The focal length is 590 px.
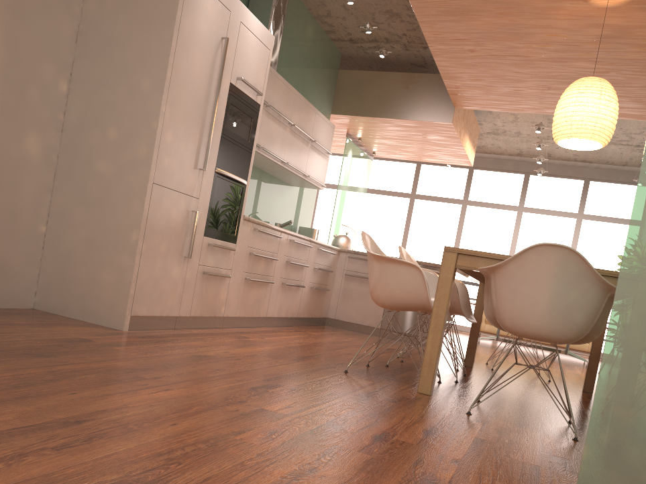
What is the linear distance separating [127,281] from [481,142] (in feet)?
27.8

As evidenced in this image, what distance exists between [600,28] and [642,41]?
39 centimetres

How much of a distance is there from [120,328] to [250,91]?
79.2 inches

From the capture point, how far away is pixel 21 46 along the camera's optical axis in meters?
3.48

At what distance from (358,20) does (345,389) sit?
199 inches

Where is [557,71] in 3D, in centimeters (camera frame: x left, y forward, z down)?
(-216, 569, -156)

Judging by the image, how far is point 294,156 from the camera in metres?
6.08

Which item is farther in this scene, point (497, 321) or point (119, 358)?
point (497, 321)

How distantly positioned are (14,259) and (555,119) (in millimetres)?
3677

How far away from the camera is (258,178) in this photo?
6.25m

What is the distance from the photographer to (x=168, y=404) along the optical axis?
1.97 meters

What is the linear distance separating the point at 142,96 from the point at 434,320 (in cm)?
216

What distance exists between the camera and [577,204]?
35.3 ft

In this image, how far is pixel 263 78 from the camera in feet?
15.2

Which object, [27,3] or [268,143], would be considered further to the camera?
[268,143]

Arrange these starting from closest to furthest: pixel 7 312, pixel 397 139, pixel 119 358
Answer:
pixel 119 358 < pixel 7 312 < pixel 397 139

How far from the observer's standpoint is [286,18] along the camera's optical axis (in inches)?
250

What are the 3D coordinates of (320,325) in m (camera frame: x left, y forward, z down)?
(0.03, 6.60, 0.94)

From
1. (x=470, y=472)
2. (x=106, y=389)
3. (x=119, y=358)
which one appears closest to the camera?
(x=470, y=472)

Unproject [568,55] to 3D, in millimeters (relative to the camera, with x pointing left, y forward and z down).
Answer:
(-2114, 5315, -1596)

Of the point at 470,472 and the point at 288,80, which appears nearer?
the point at 470,472

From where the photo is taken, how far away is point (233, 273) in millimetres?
4597

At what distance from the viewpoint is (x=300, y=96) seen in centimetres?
603
